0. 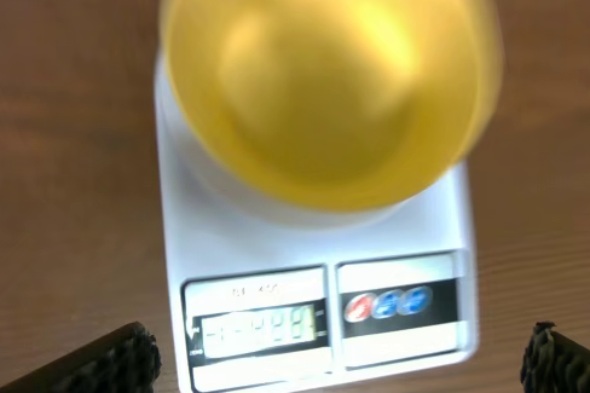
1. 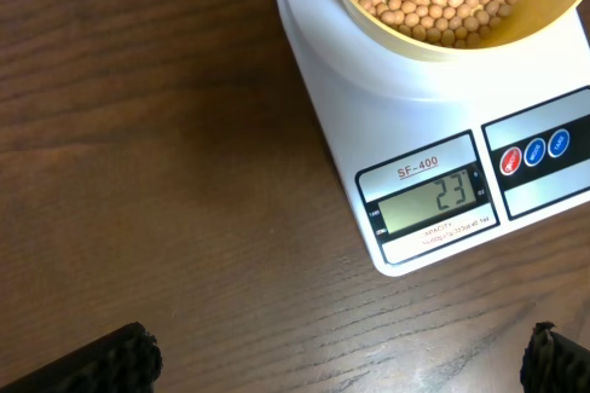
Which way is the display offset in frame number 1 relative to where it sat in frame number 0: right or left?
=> right
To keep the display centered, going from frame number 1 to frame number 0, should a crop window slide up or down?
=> down
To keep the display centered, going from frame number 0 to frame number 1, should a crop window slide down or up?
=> up
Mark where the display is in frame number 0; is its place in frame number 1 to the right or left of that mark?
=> right
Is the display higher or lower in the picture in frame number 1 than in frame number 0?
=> higher
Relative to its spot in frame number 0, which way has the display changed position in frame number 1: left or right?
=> right
